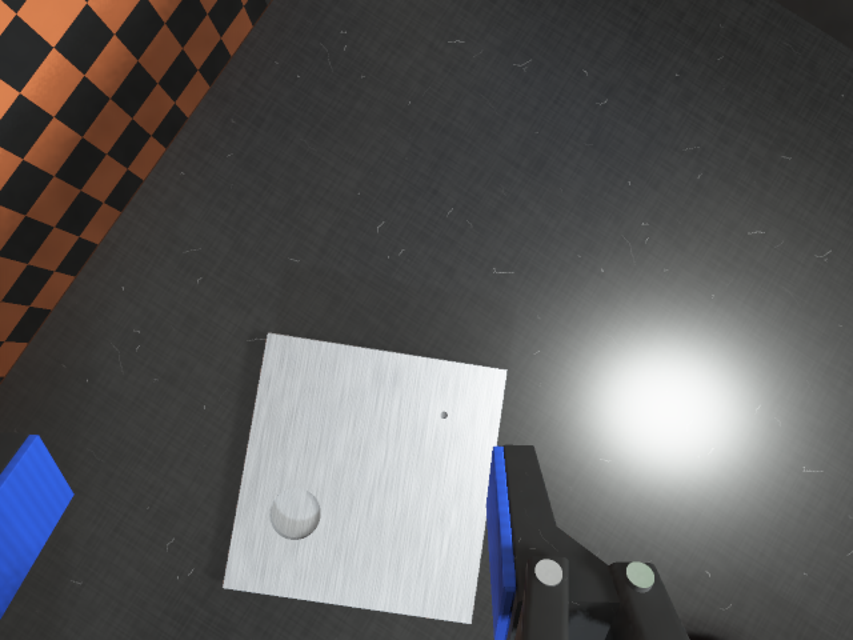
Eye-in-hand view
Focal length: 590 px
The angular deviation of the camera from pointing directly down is 5°.
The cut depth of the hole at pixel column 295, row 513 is 0.005 m.
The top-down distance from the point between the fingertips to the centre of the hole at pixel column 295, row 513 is 0.074 m.
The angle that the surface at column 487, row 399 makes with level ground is 0°.
